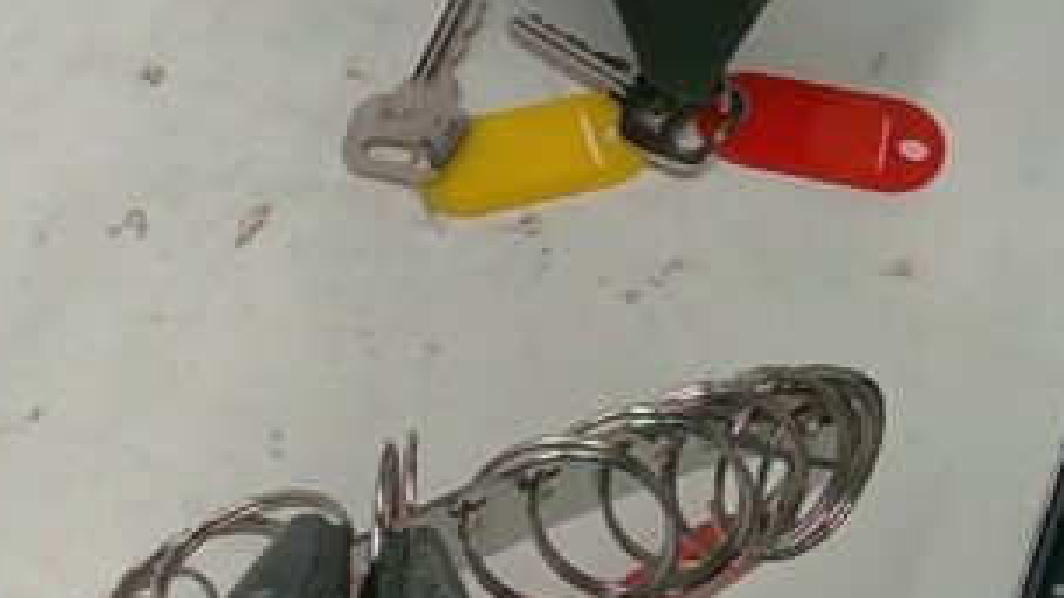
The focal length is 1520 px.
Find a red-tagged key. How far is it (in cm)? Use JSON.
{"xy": [838, 134], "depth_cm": 30.1}
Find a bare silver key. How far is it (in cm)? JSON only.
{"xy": [404, 124], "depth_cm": 30.7}
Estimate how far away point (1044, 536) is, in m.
0.262
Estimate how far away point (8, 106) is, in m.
0.316
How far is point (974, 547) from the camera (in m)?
0.261
